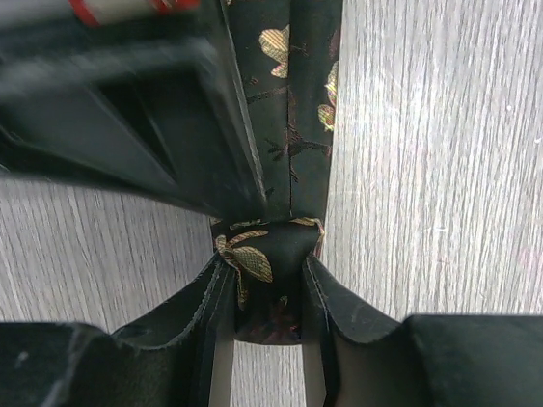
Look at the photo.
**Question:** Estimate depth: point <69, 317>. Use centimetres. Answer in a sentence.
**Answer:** The camera sees point <69, 317> at a depth of 17.0 centimetres.

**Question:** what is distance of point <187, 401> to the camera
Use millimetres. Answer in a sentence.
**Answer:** The range from the camera to point <187, 401> is 63 millimetres.

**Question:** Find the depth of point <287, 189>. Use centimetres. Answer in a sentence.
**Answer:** From the lens, point <287, 189> is about 12.8 centimetres away.

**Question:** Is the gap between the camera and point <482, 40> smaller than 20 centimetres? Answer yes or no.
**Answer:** yes

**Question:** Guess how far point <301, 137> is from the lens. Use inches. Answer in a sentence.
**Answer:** Along the camera's viewing axis, point <301, 137> is 4.9 inches out.

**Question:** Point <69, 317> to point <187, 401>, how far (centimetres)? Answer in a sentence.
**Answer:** The actual distance between point <69, 317> and point <187, 401> is close to 13.3 centimetres.

